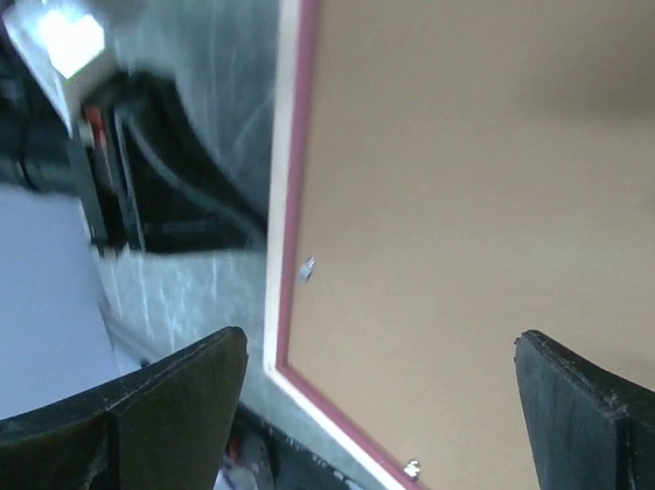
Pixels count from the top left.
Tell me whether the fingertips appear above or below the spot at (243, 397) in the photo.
above
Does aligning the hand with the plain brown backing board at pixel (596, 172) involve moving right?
yep
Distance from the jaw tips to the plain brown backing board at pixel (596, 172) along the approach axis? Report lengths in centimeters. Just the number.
7.5
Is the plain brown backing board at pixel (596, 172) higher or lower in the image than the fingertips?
higher
